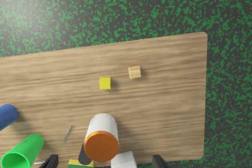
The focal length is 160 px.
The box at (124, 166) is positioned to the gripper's right.
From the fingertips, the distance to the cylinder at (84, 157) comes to 29.7 cm.
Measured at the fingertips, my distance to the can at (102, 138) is 20.1 cm.
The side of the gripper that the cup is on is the left.
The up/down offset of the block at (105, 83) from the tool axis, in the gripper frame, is 1.3 cm up.
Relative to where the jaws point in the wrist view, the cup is 18.0 cm down.
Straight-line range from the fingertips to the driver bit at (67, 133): 33.5 cm.
